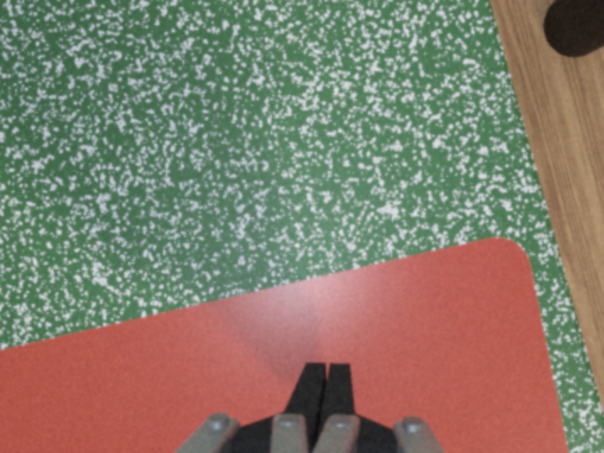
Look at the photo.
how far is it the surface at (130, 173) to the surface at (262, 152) 4.0 centimeters.
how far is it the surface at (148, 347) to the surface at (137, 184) 5.0 centimeters.
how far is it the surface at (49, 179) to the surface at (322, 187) 8.1 centimeters.
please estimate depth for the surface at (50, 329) 18.6 centimeters.
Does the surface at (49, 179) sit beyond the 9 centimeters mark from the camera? Yes.
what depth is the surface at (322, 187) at 17.3 centimeters.
